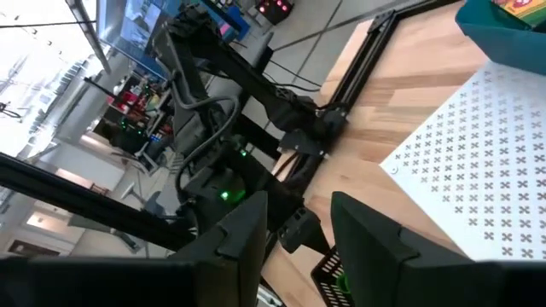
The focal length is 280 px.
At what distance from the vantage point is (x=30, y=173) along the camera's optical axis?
417 mm

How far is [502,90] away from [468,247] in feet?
0.537

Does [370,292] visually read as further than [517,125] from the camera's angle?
No

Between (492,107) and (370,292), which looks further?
(492,107)

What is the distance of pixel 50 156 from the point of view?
420.5cm

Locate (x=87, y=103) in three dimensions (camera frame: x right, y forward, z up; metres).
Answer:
(-2.901, 4.317, 0.799)

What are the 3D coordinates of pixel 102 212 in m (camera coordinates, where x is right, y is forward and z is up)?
(-0.287, 0.467, -0.098)

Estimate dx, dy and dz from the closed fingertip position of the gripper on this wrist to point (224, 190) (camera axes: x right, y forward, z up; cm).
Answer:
(-6.9, 22.9, -2.5)

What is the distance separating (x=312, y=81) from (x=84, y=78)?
3594 mm

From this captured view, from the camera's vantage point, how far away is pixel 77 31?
405.8 cm

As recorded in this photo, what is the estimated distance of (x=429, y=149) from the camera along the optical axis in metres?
0.308

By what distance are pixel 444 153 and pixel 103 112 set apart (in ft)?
16.208

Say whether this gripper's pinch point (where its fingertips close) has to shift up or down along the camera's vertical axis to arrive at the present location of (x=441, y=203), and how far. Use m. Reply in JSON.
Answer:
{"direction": "down", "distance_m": 0.029}

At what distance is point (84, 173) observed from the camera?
440.7 cm

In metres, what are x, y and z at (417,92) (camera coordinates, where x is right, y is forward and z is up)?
(0.288, 0.551, 0.124)

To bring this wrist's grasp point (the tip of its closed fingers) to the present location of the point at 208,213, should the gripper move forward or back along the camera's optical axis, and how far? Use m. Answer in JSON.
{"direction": "forward", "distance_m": 0.220}

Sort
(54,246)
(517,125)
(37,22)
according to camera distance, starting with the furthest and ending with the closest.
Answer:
(54,246) > (37,22) > (517,125)

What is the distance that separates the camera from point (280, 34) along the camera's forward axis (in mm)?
4647

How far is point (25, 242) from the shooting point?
4.120m

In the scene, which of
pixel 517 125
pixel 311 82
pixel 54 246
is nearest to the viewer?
pixel 517 125

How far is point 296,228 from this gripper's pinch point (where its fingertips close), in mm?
243

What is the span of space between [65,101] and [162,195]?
4.036 meters

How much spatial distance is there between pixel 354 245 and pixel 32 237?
560.6cm

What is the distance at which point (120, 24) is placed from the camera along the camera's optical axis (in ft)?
3.492

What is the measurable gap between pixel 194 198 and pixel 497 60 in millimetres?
363

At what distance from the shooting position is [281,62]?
3.913 m

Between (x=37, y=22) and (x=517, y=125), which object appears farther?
(x=37, y=22)
